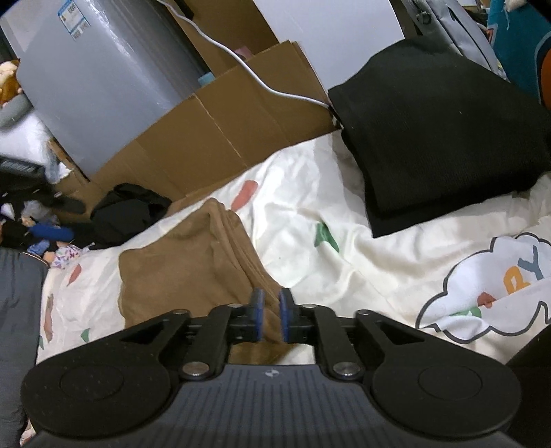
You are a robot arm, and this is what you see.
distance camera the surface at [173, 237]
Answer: Approximately 0.431 metres.
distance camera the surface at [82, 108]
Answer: Approximately 0.530 metres.
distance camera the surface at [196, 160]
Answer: Approximately 0.586 metres.
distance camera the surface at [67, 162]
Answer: Approximately 0.657 metres.
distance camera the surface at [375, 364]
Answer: Approximately 0.063 metres.
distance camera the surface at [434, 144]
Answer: Approximately 0.202 metres.
